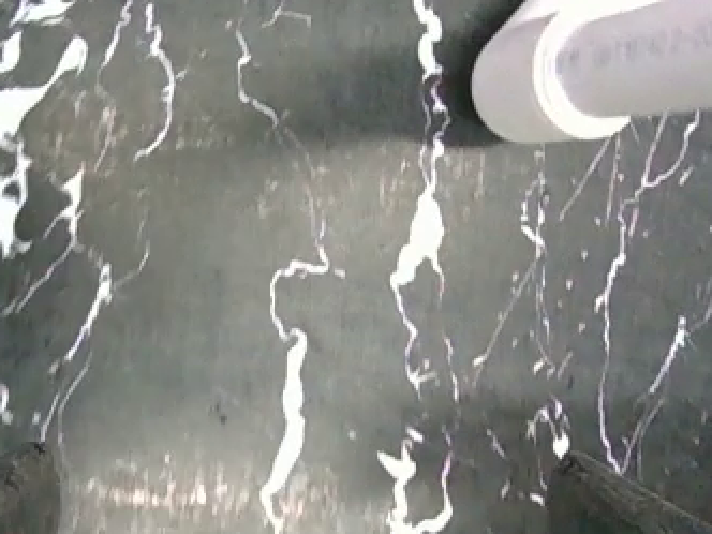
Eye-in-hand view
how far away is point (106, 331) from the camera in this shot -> 25.3 cm.
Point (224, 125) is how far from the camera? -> 26.0 cm.
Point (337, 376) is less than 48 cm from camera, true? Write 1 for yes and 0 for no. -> 1
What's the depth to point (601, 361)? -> 30.7 cm.
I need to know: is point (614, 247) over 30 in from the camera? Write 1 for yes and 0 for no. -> 0
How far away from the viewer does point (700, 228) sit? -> 31.6 cm.
